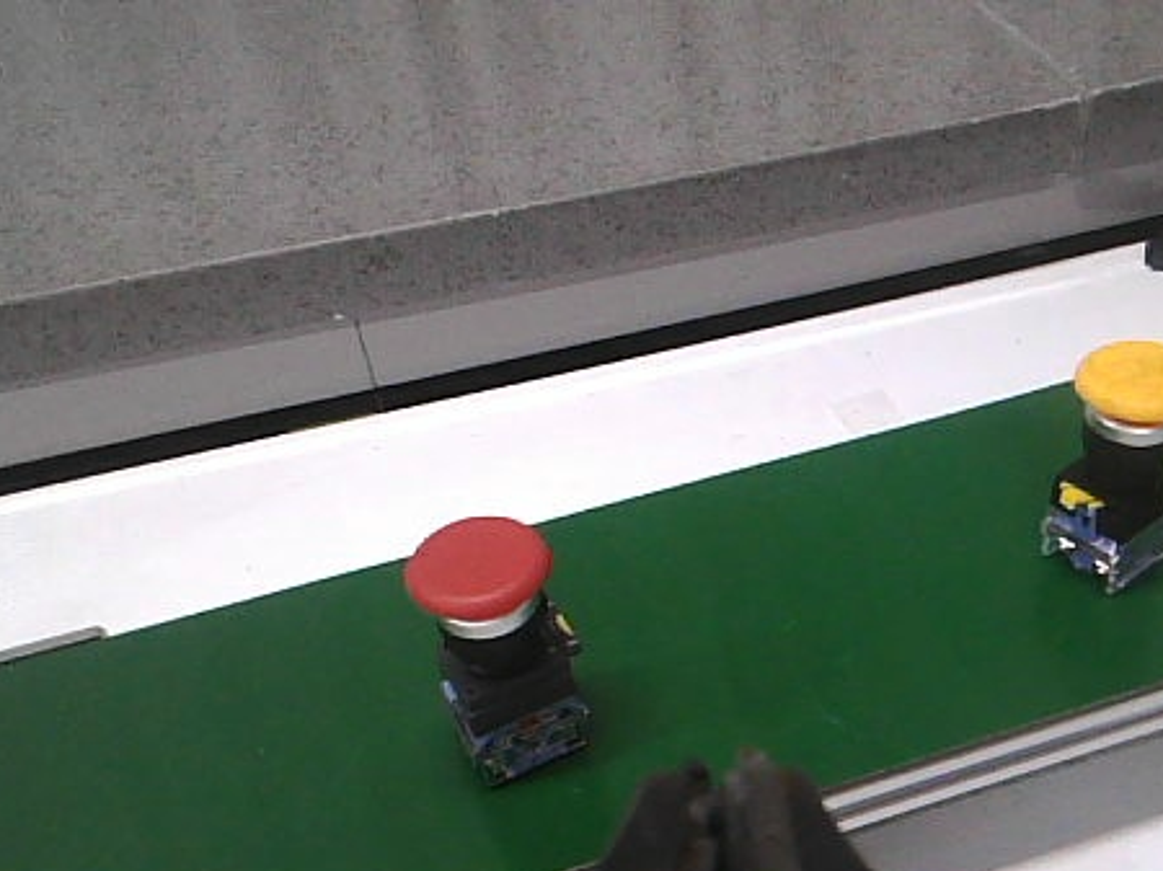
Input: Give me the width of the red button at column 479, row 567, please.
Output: 3.9 cm.
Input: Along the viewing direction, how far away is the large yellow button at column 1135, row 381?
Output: 37.7 cm.
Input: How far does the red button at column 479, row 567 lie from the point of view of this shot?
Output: 33.5 cm.
